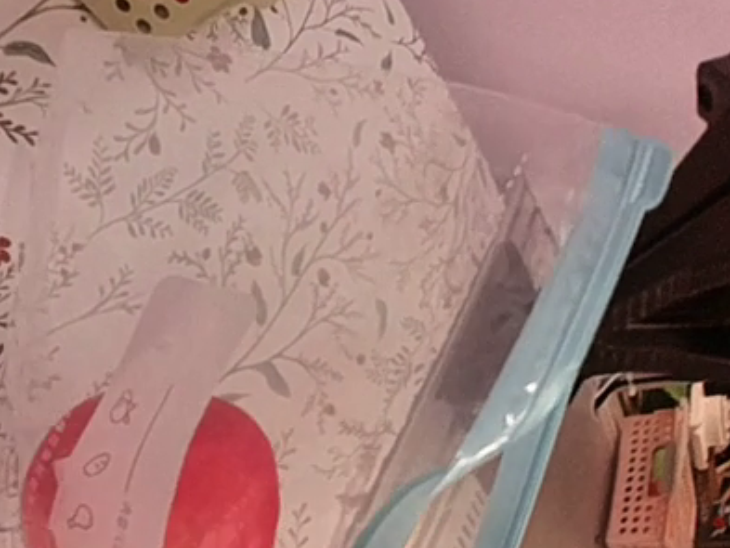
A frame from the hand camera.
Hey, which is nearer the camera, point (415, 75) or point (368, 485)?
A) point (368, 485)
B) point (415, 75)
A
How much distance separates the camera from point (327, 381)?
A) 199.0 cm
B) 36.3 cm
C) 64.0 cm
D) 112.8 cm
B
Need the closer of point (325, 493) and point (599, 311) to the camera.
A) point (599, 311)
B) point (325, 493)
A
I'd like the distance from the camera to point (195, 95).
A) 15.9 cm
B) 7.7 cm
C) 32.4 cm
C
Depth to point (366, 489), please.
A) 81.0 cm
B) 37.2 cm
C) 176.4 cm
B
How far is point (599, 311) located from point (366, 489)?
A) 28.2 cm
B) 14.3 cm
A
